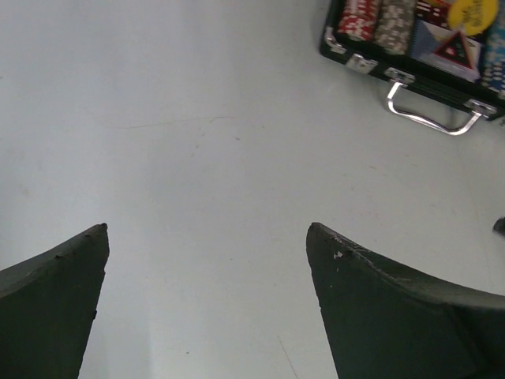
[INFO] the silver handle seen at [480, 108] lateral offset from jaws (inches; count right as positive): 12.5
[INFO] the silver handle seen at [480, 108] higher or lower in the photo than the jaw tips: higher
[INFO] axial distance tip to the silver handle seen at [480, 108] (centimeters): 24.4
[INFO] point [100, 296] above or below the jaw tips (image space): below
